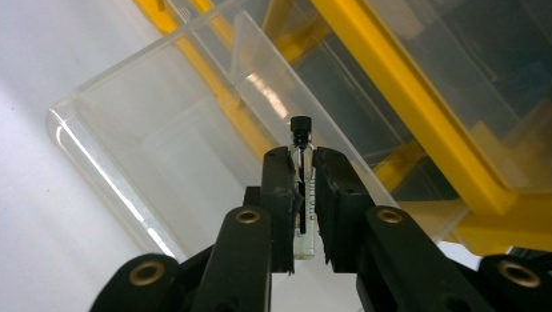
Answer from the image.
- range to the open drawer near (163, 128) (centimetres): 28.5
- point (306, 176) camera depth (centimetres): 8.9
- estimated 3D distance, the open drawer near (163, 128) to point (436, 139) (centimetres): 25.0
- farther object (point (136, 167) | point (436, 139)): point (136, 167)
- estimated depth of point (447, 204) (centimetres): 12.3
